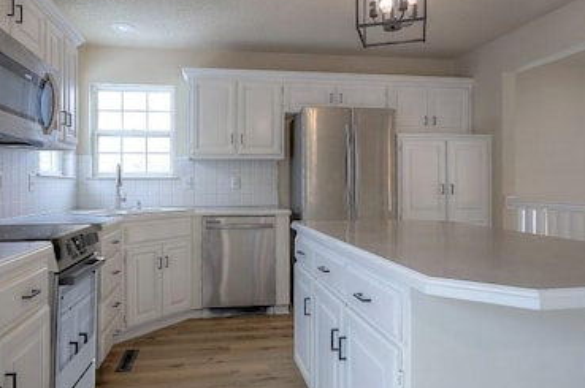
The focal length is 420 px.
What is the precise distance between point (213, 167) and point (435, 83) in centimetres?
243

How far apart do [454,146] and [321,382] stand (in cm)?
292

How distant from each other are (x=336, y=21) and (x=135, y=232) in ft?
7.96

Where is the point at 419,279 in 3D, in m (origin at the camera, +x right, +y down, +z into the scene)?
(0.31, 0.21, 1.07)

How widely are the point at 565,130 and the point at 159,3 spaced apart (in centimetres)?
440

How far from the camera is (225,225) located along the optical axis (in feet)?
12.2

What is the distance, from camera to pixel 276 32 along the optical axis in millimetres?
3891

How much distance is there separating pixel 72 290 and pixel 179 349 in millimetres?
1294

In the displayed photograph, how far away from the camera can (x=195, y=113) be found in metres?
3.90

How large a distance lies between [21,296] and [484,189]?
158 inches

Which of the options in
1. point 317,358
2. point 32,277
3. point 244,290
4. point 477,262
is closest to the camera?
point 477,262

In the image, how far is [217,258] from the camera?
370 centimetres

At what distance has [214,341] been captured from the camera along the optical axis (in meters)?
3.12

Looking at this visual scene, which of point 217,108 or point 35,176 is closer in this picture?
point 35,176

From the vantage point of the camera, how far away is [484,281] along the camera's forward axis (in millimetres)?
999

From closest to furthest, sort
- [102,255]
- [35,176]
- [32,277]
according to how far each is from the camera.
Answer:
1. [32,277]
2. [102,255]
3. [35,176]

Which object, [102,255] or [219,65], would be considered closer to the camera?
[102,255]

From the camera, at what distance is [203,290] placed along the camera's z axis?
3.68 m

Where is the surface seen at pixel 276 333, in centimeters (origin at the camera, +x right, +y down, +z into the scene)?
(-14, 110, 330)

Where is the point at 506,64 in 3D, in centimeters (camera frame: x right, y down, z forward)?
(198, -121, 409)

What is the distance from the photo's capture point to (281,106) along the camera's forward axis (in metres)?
4.06

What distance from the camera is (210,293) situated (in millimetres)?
3679

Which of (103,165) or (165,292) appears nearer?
(165,292)
